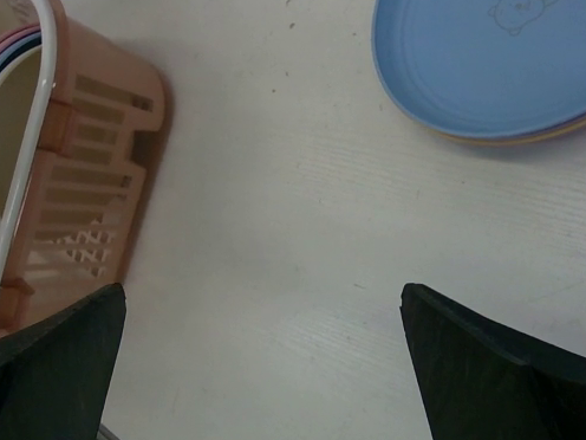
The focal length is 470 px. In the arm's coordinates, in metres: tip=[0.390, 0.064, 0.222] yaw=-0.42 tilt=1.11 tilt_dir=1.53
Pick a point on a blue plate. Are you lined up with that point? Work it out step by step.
Blue plate: pixel (506, 34)
Going straight down, the gripper lands at: (457, 289)
Gap right in the picture ≈ 0.050 m
Gap up in the picture ≈ 0.163 m
Picture right, in the arm's axes = (cos(yaw), sin(yaw)) = (cos(-0.42), sin(-0.42)) = (0.913, -0.408)
Picture up, in the arm's axes = (-sin(yaw), cos(yaw)) = (0.408, 0.913)
Move = gap right × picture right + gap up × picture up = 0.050 × (0.913, -0.408) + 0.163 × (0.408, 0.913) = (0.112, 0.128) m
Goal = tip + move = (0.390, 0.064) + (0.112, 0.128) = (0.502, 0.192) m
Distance to move = √(0.112² + 0.128²) = 0.170 m
Lined up (within 0.02 m)? 0.170 ≥ 0.02, so no
